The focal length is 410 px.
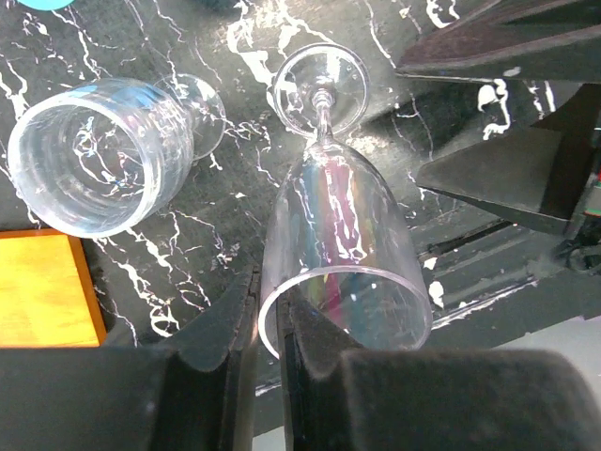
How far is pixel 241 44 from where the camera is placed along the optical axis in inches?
12.03

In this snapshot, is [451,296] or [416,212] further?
[451,296]

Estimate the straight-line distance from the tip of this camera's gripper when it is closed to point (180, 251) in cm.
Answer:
23.8

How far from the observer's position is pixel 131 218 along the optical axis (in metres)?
0.17

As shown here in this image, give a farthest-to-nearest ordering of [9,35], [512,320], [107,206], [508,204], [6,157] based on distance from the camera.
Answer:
[512,320] > [6,157] > [9,35] > [508,204] > [107,206]

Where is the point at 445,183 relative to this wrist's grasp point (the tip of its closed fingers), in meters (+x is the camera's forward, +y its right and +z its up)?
(0.090, 0.095, 0.043)

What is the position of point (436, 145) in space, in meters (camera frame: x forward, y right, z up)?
(0.339, 0.110, 0.065)

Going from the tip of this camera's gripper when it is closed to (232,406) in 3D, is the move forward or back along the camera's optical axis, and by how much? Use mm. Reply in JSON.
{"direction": "back", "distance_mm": 93}

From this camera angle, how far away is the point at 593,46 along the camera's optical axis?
13.1 cm

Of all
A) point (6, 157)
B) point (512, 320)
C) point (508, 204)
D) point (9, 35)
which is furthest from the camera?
point (512, 320)

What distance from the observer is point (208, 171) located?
0.34 meters

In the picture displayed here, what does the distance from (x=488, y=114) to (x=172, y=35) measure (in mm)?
254

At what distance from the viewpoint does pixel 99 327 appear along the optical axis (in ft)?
1.24

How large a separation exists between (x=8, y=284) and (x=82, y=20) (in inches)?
9.39

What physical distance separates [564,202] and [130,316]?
1.195ft

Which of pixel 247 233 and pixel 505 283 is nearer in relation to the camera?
pixel 247 233

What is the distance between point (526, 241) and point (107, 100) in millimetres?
359

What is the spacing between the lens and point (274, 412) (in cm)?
43.5

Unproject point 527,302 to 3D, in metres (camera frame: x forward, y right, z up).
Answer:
(0.394, 0.213, -0.072)

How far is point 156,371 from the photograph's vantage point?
32 mm

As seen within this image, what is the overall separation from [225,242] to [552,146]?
25.2 centimetres

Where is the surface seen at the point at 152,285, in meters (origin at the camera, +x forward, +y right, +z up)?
(0.378, -0.141, -0.057)

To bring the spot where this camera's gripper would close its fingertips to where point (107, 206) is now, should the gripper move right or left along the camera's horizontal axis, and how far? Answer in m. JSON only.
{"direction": "left", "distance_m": 0.074}

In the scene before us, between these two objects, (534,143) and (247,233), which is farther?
(247,233)

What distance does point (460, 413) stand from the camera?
0.103ft

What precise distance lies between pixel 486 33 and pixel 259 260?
261 mm

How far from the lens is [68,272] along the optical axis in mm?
348
